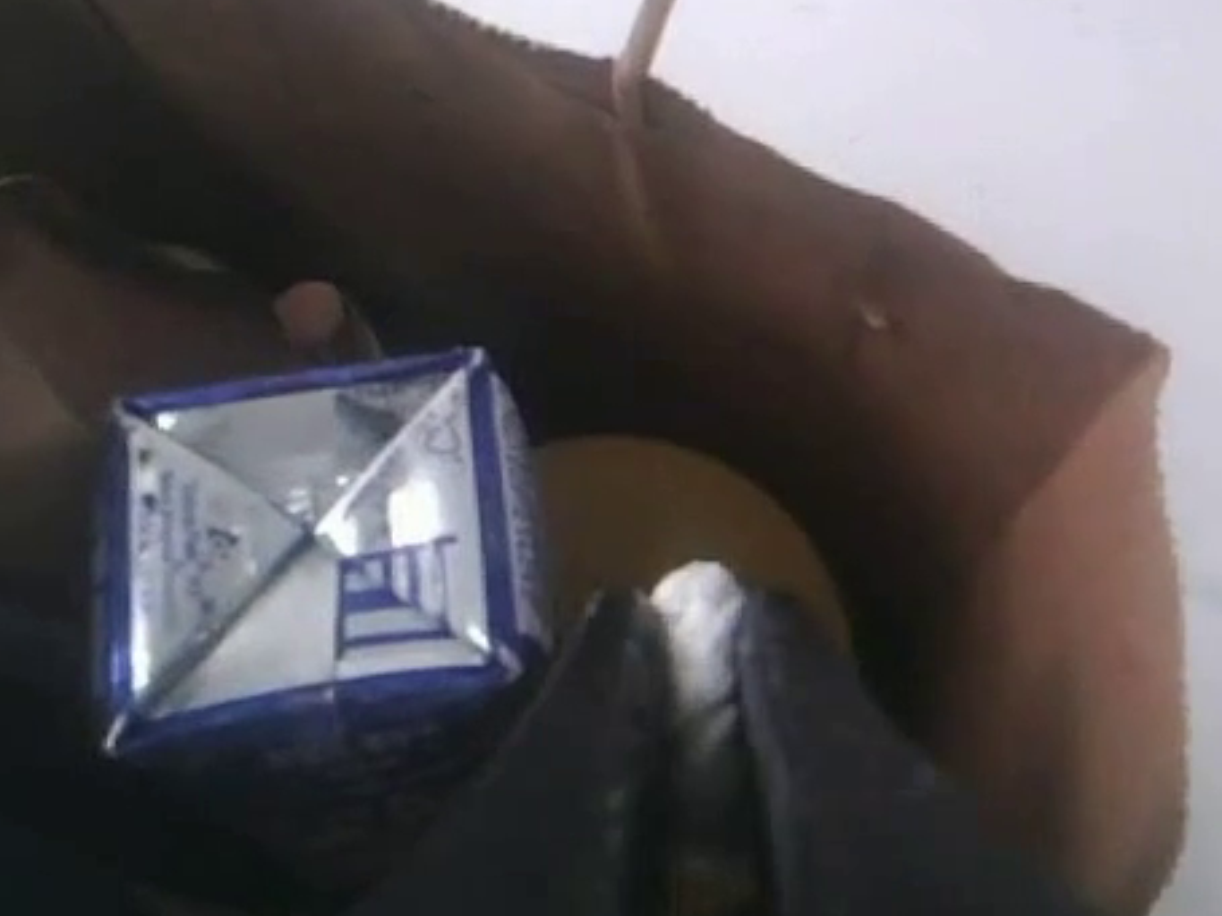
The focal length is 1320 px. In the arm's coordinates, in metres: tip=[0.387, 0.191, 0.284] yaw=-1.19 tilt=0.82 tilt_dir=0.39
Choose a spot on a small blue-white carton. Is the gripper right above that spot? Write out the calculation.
Small blue-white carton: at (315, 538)
Where the gripper would land: (662, 913)
Offset right in the picture ≈ -0.040 m
Offset up in the picture ≈ 0.022 m
Picture right, in the arm's axes = (cos(yaw), sin(yaw)) = (cos(-1.19), sin(-1.19)) = (0.372, -0.928)
Picture up, in the arm's axes = (-sin(yaw), cos(yaw)) = (0.928, 0.372)
Move = offset right × picture right + offset up × picture up = -0.040 × (0.372, -0.928) + 0.022 × (0.928, 0.372) = (0.006, 0.045) m
New position = tip + move = (0.387, 0.191) + (0.006, 0.045) = (0.393, 0.236) m
Length of the move = √(0.006² + 0.045²) = 0.045 m
Lined up (within 0.02 m)? 0.045 ≥ 0.02, so no
